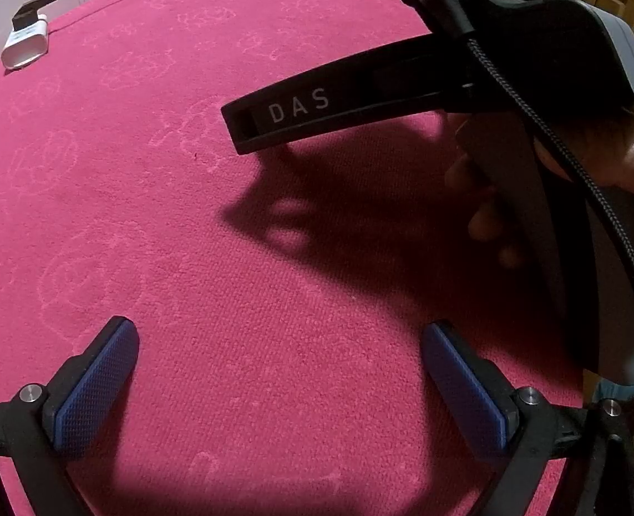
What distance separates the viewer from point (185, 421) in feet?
0.31

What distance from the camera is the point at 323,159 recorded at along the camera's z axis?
161 mm

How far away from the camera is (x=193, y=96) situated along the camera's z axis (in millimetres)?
183

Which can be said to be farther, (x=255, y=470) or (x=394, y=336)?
(x=394, y=336)

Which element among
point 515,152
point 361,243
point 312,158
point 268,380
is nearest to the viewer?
point 515,152

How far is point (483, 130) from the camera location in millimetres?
83

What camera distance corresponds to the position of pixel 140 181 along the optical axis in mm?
144

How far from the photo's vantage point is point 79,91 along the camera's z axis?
0.18m

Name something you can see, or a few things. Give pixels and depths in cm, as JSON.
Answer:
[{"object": "table", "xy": [228, 255], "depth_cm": 12.9}]

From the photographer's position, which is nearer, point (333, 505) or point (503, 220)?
point (333, 505)

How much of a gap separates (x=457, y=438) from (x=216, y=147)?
0.543 feet

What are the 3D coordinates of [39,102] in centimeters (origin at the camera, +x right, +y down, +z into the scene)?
(-21.3, -11.8, 17.9)

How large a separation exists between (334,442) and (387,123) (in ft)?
0.53

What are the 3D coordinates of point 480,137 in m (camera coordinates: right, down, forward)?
(0.048, -0.033, 0.087)

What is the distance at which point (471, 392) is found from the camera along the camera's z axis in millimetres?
81

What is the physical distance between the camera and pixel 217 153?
0.518 feet

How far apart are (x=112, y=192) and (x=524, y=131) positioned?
0.17 meters

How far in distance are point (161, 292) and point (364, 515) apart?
0.10 metres
